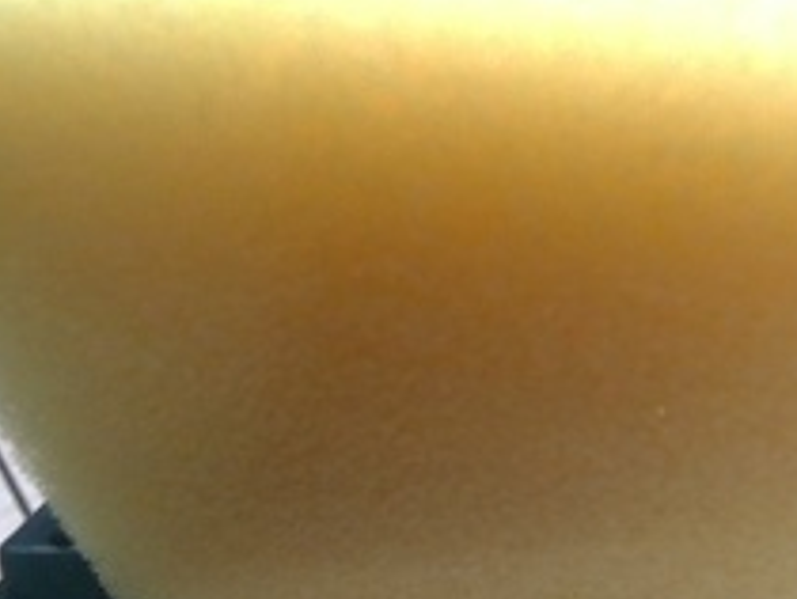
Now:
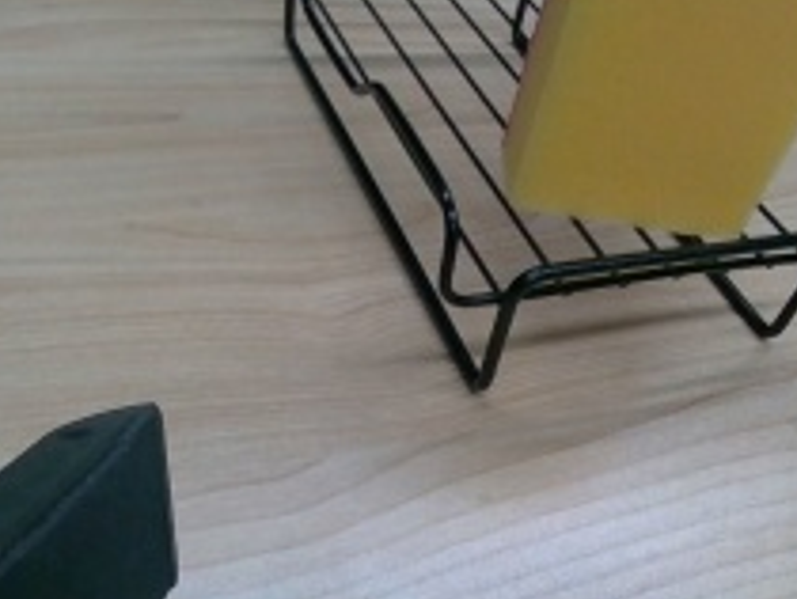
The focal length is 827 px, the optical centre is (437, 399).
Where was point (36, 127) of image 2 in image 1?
out of view
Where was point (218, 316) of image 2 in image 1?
out of view
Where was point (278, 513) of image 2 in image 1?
out of view
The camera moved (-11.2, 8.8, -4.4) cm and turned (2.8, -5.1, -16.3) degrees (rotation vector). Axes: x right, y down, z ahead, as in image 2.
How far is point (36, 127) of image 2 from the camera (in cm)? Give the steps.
Same point in image 1: out of view, so can't triangulate
Depth by eye ≈ 26.4 cm
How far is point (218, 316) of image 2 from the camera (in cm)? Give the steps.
Same point in image 1: out of view, so can't triangulate
Depth by eye ≈ 22.7 cm
